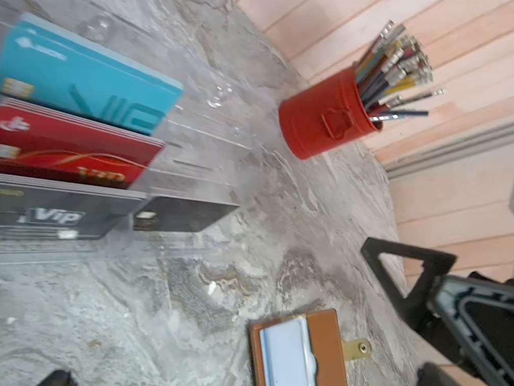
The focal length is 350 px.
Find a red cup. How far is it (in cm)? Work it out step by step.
Location: (322, 116)
Edges: (285, 138), (361, 100)
Apparent size = √((361 − 285)² + (138 − 100)²) = 85 px
True size ≈ 11.3 cm
Depth = focal length × true size ÷ apparent size = 350 × 11.3 ÷ 85 = 46.5 cm
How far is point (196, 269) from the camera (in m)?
0.304
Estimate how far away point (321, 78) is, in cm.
67.0
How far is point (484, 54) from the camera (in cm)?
63.4
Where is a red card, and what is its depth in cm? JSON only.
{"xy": [45, 144], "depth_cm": 17.0}
